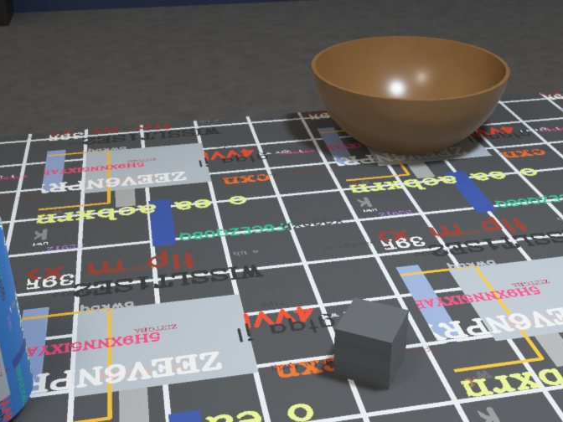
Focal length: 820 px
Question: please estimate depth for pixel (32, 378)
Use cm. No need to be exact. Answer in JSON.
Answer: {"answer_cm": 44}

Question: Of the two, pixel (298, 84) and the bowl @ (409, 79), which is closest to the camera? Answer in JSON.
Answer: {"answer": "bowl @ (409, 79)"}

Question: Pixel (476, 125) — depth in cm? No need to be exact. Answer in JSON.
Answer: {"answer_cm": 67}

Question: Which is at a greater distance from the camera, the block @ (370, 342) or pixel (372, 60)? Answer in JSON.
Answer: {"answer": "pixel (372, 60)"}

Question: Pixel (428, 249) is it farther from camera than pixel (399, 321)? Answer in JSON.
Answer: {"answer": true}

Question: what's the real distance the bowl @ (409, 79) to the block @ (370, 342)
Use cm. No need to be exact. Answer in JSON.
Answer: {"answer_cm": 40}

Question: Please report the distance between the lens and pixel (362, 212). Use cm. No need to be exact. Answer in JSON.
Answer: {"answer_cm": 61}

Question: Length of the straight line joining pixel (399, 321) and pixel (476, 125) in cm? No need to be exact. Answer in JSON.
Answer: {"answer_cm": 28}

